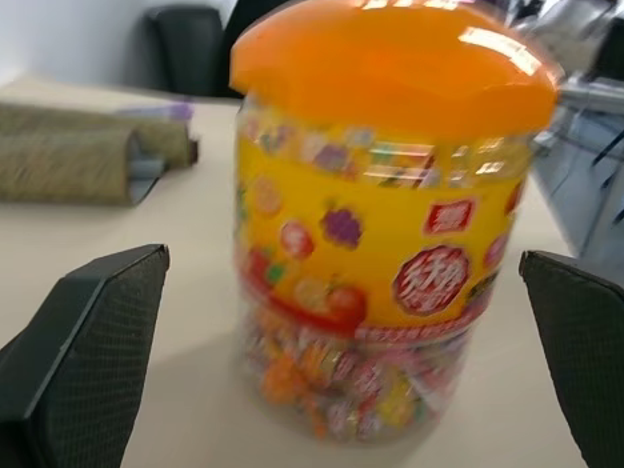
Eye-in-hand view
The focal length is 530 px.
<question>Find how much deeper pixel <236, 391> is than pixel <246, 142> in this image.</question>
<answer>About 6.5 cm.</answer>
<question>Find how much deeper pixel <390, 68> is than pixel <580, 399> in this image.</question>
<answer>About 8.5 cm.</answer>
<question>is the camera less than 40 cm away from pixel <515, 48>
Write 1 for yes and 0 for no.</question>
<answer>1</answer>
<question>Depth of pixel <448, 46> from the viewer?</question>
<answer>About 17.1 cm.</answer>
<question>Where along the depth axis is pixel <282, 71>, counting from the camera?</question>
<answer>About 18.2 cm.</answer>
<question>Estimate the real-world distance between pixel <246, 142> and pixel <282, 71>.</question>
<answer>About 3.6 cm.</answer>
